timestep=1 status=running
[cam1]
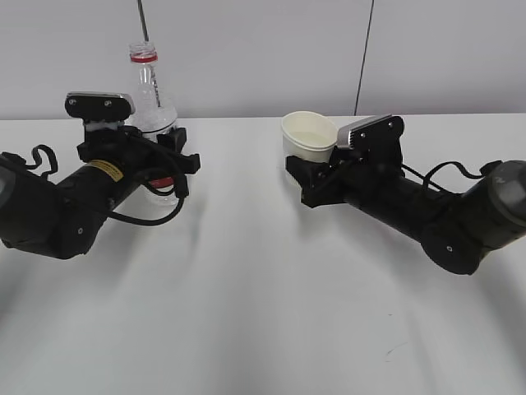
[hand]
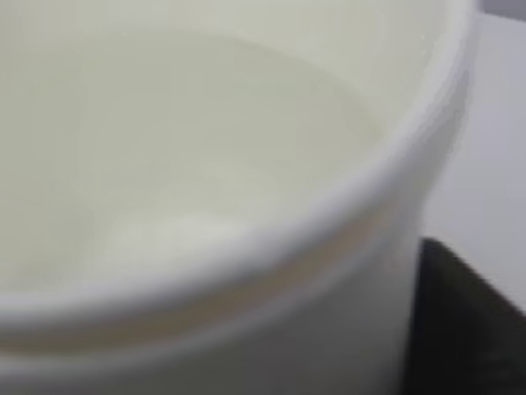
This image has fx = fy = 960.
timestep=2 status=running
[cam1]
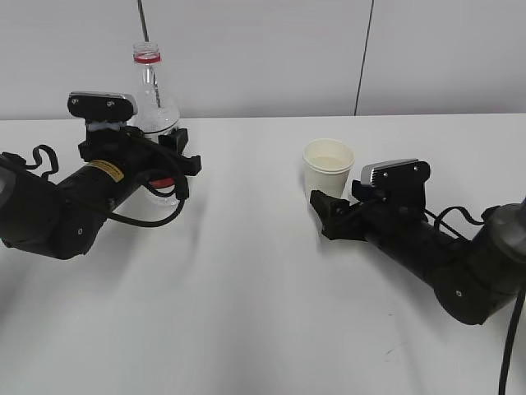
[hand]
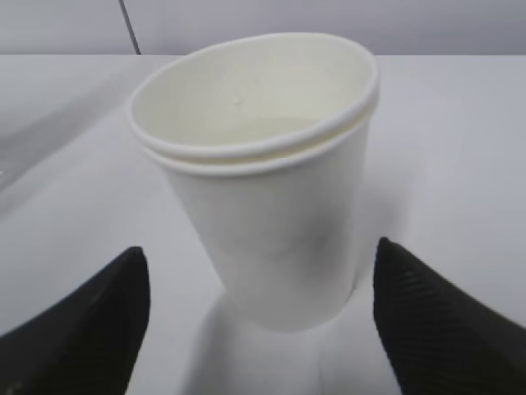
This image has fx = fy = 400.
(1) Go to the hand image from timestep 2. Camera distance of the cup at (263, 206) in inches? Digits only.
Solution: 4.3
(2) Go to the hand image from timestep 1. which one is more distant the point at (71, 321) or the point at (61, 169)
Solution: point at (61, 169)
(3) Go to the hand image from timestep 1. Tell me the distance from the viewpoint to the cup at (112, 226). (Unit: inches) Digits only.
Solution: 5.8
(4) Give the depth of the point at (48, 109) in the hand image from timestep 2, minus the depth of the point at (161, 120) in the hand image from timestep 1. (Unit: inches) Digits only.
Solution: 9.6
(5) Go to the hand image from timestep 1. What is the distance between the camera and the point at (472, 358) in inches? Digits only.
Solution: 3.7
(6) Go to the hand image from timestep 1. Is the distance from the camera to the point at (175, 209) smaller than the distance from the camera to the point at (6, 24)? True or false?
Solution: False
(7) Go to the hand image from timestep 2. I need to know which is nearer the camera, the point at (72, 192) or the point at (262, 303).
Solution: point at (262, 303)
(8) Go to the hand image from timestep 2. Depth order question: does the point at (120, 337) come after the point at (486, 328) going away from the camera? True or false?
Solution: True
